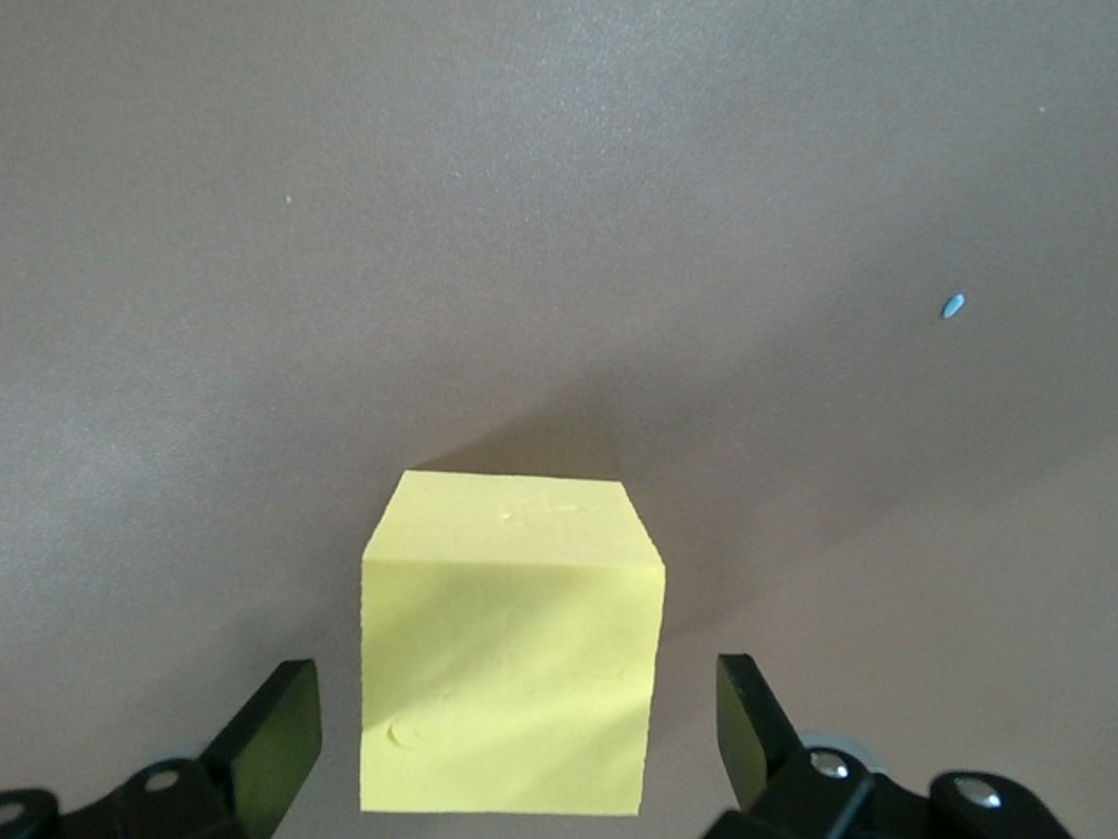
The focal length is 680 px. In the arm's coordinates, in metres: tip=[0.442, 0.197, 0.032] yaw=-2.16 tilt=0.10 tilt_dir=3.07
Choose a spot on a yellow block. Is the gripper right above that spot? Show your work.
Yellow block: pixel (512, 637)
Going straight down, the gripper lands at: (518, 668)
Gap right in the image: about -0.001 m
Gap up in the image: about 0.019 m
Image right, in the arm's axes = (cos(yaw), sin(yaw)) = (cos(-2.16), sin(-2.16)) = (-0.556, -0.831)
Image up, in the arm's axes = (-sin(yaw), cos(yaw)) = (0.831, -0.556)
Move = gap right * image right + gap up * image up = -0.001 * (-0.556, -0.831) + 0.019 * (0.831, -0.556) = (0.016, -0.010) m
Target = tip + move = (0.442, 0.197) + (0.016, -0.010) = (0.458, 0.187) m
Length of the move = sqrt(0.016^2 + (-0.010)^2) = 0.019 m
Lined up (within 0.02 m)? 0.019 < 0.02, so yes
